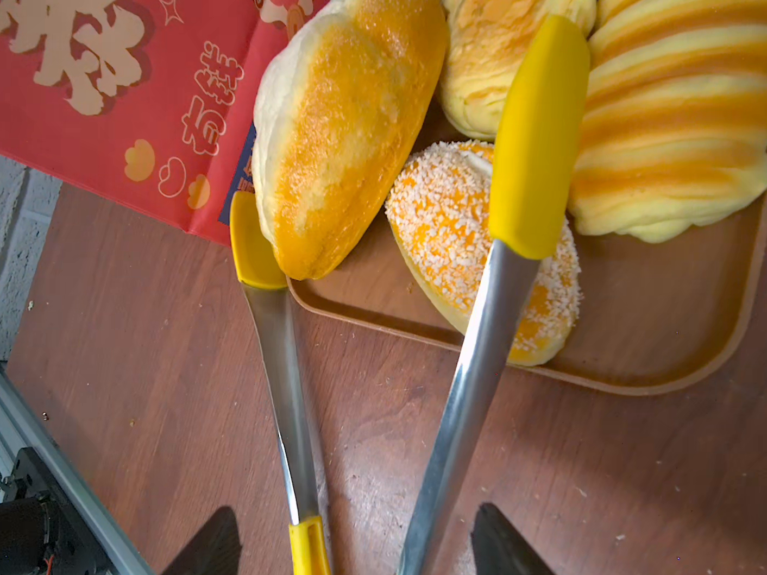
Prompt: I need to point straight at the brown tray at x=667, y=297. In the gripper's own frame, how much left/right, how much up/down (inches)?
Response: 4.9 to the right and 1.1 up

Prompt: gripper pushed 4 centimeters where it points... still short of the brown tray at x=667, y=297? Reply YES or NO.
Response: YES

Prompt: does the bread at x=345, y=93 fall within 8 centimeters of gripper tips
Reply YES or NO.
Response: NO

